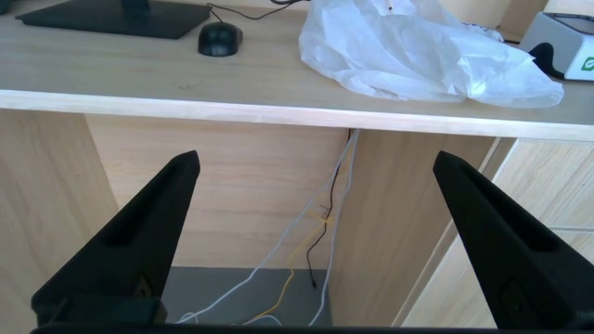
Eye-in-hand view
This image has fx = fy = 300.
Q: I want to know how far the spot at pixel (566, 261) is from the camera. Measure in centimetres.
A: Approximately 7.6 cm
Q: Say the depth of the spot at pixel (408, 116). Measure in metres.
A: Approximately 0.297 m
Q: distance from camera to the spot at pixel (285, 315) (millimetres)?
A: Approximately 1103 mm
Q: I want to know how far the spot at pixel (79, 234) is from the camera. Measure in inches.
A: Approximately 32.5 in
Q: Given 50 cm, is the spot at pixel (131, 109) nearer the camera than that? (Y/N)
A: Y
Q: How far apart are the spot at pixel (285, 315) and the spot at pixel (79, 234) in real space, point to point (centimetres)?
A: Approximately 72.1 cm
